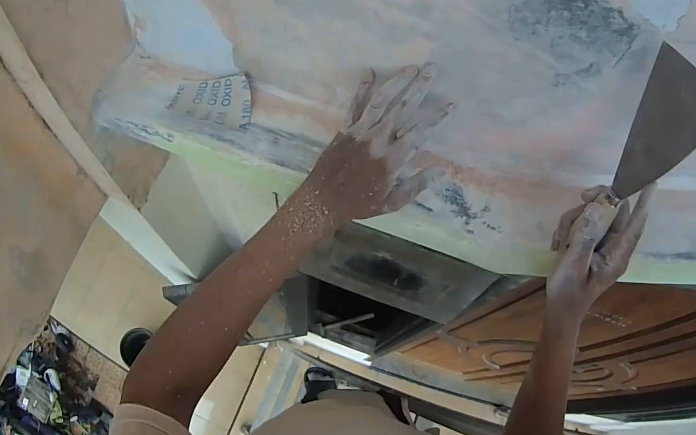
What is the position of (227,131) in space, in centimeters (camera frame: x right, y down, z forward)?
(-13.1, -9.2, 41.0)

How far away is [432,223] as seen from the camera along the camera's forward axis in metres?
0.394

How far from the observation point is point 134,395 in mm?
263

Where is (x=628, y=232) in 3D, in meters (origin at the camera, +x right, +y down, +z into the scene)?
(0.211, 0.013, 0.245)

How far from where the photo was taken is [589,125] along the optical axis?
0.306m

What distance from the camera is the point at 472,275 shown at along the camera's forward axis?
706mm

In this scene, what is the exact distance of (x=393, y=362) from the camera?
245.7 cm

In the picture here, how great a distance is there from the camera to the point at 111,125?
420 mm

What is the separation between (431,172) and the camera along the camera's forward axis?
35.2 cm

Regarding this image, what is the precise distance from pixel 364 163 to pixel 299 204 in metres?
0.070

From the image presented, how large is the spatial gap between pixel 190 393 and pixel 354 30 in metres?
0.344

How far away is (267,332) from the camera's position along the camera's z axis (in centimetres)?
259.8

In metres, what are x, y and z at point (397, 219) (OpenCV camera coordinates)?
(0.050, 0.002, 0.395)

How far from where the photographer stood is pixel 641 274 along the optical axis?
0.308 m

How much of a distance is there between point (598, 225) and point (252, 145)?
13.38 inches

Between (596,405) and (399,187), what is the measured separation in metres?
2.713
